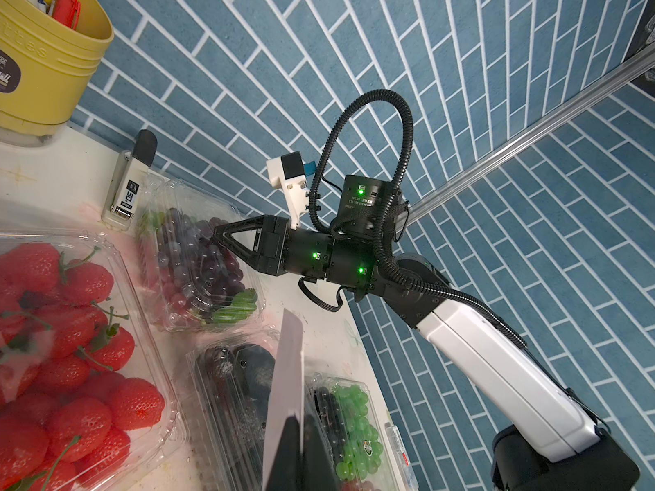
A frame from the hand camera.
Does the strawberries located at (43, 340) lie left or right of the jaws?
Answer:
left
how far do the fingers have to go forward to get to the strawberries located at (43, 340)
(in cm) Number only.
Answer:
9.4
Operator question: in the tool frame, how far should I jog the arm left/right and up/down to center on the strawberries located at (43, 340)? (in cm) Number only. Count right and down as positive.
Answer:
[-18.8, 5.0]
